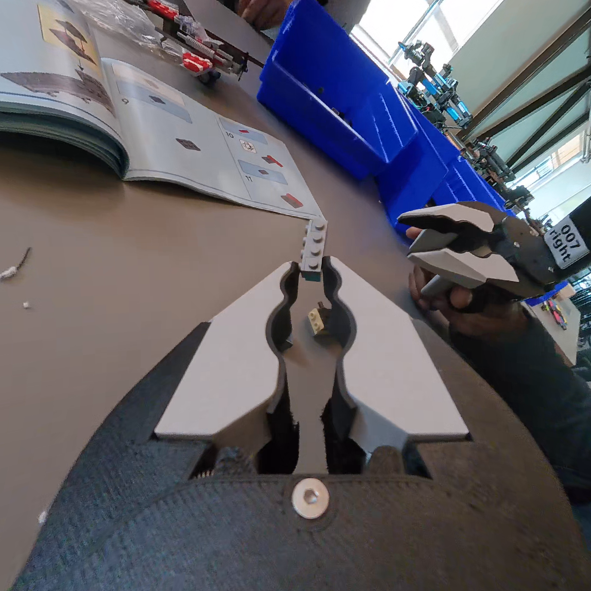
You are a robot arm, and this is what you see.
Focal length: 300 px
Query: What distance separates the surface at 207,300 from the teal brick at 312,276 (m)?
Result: ~0.073 meters
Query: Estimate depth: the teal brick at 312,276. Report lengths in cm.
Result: ~14.6 centimeters
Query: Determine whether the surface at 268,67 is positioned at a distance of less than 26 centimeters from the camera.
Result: No
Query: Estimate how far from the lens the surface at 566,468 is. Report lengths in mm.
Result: ~323 millimeters
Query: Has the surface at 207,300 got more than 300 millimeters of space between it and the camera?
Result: No
